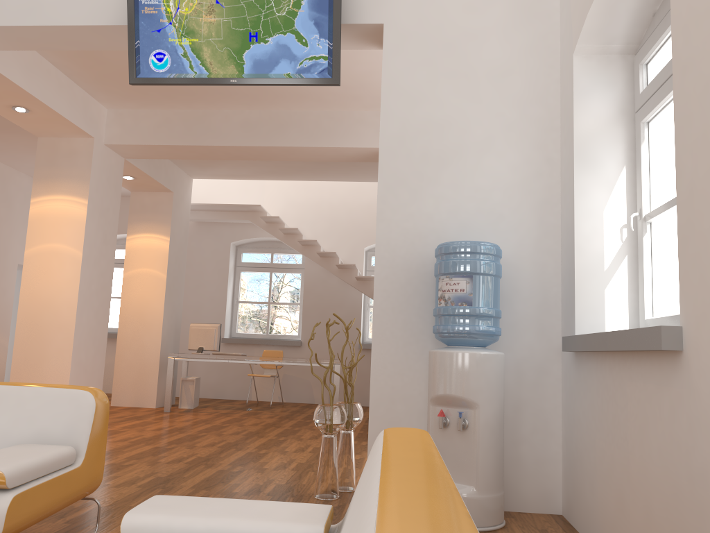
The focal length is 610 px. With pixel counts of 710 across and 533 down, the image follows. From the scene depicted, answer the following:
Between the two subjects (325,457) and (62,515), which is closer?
(62,515)

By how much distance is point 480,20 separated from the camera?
3.95 metres

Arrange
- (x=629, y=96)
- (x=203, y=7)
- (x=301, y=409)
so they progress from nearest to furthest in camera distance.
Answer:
(x=629, y=96), (x=203, y=7), (x=301, y=409)

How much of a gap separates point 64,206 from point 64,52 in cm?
167

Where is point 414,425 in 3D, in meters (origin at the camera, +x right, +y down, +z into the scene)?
(0.35, 0.94, 3.63)

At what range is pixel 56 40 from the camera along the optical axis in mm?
4422

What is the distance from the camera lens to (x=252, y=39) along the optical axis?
12.9ft

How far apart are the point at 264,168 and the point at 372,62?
12.1ft

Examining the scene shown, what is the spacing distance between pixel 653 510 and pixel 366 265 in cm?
850

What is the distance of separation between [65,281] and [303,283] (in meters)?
4.81

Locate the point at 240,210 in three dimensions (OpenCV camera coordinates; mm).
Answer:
(-1815, -888, 9786)

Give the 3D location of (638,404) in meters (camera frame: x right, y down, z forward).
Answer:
(1.10, 0.54, 2.39)

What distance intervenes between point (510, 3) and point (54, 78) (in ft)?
13.9

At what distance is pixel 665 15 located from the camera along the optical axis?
3.11 meters

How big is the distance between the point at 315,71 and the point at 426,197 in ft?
3.52

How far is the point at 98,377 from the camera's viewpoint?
265 inches

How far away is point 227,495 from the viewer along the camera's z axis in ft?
11.8

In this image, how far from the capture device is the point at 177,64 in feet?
13.1

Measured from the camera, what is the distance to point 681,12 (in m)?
2.11

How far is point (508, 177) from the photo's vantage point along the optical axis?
3.79 meters

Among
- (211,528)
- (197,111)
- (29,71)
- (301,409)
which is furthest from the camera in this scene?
(301,409)

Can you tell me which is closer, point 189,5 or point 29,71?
point 189,5

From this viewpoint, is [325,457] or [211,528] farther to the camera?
[325,457]
